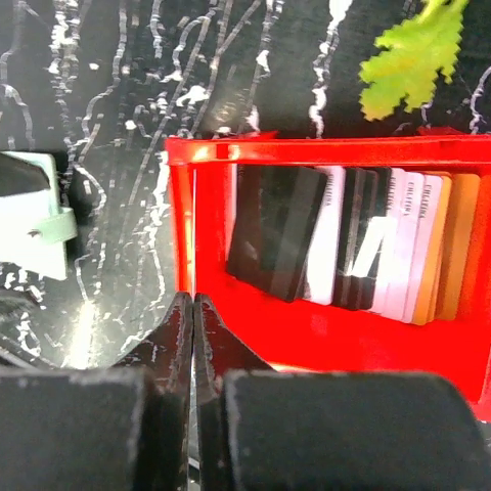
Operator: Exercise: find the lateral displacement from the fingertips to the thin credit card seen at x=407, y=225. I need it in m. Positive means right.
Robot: 0.114
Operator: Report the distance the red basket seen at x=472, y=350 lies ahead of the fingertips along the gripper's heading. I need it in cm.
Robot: 1.2
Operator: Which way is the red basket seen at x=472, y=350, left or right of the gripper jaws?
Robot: right
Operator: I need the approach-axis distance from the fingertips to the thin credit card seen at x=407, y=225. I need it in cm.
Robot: 6.6
